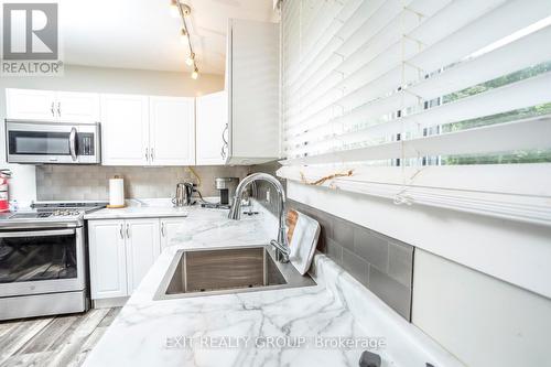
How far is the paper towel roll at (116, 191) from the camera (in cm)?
270.1
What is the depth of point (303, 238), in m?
1.037
